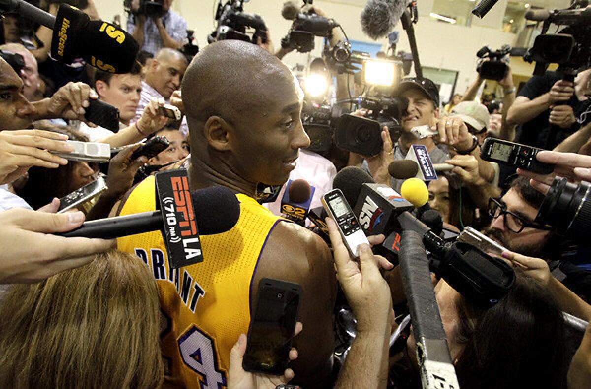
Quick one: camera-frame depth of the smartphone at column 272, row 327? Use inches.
23.0 inches.
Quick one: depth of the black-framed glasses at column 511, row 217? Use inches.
39.6 inches.
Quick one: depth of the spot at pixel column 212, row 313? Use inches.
23.6 inches.
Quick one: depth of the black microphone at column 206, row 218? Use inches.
19.9 inches.
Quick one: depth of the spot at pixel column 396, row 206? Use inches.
24.8 inches.
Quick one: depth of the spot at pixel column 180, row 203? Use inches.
18.8 inches.
